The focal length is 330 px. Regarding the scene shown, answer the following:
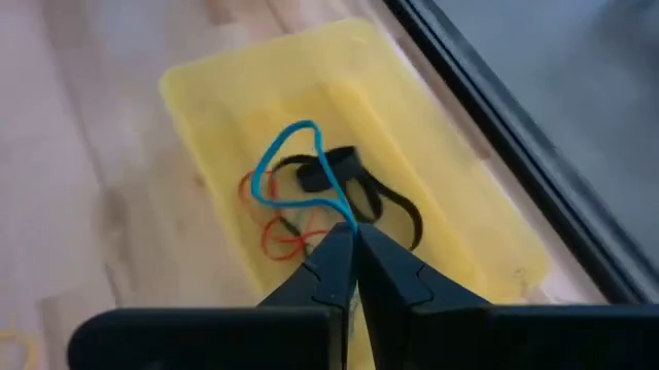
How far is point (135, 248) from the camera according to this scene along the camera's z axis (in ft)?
0.811

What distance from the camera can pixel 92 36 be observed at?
0.318 metres

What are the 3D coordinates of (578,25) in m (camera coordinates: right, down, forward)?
(1.511, -0.955, 2.002)

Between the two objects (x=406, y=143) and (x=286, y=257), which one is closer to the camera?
(x=286, y=257)

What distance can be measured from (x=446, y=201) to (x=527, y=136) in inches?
4.92

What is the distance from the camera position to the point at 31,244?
0.236 meters

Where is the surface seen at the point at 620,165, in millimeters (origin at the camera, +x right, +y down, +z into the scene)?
(1379, -82, 1564)

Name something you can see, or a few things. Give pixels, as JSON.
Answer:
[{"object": "thin blue rubber band", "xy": [299, 169]}, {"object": "black band", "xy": [345, 185]}]

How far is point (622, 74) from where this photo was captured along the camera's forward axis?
187.4 cm

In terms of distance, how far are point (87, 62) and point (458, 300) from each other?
370 mm

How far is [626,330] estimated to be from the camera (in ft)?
0.115

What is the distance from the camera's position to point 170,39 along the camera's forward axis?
1.089 ft

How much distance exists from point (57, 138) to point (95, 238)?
9.6cm

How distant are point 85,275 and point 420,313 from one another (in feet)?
0.854

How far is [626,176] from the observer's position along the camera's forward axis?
153.9cm

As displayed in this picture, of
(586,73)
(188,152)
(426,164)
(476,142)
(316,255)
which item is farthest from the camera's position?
(586,73)

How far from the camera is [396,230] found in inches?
11.32

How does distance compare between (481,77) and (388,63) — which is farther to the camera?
(481,77)
